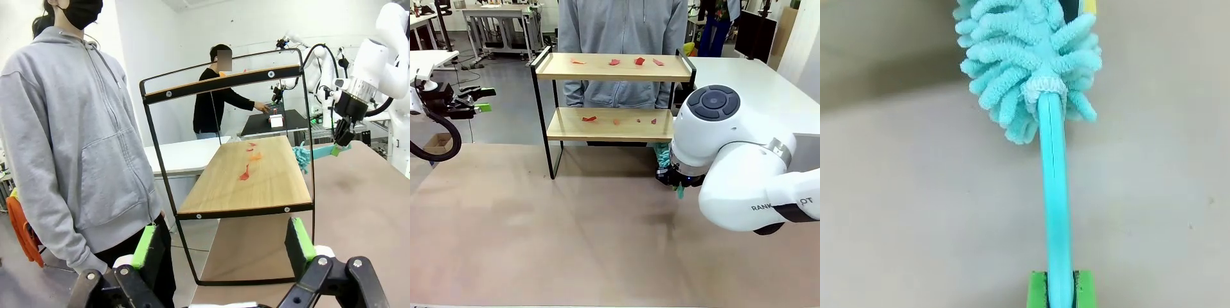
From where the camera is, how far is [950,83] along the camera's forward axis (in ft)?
0.932

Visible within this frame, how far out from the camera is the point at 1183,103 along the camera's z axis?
0.270m

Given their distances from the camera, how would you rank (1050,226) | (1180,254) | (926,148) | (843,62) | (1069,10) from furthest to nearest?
(843,62), (926,148), (1180,254), (1069,10), (1050,226)

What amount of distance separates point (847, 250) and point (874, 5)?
222 mm

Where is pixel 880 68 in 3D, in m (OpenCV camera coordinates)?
(-0.125, -0.075, 0.293)

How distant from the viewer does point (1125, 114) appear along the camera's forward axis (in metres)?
0.270

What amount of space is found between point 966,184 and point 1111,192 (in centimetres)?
10.6

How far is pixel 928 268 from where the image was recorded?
9.99 inches

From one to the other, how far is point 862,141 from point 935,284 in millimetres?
128

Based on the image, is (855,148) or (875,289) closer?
(875,289)

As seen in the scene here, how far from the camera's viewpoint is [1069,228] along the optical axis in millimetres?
130

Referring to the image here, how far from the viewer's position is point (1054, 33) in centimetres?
14.7

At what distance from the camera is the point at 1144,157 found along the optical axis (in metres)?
0.262

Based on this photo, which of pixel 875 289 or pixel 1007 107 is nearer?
pixel 1007 107

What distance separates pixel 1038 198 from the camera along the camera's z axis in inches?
10.24

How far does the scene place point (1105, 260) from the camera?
24.8 centimetres

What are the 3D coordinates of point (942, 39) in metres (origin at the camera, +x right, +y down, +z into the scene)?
(-0.070, -0.097, 0.294)

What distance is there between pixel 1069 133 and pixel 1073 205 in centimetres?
5.3

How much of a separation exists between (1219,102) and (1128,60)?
0.272 feet

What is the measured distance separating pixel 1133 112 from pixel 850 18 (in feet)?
0.894

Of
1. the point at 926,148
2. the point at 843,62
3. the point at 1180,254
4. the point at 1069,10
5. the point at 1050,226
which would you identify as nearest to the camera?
the point at 1050,226

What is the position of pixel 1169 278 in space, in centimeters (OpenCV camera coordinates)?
(10.7, 9.1, 24.1)

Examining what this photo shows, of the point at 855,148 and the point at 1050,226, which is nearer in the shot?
the point at 1050,226
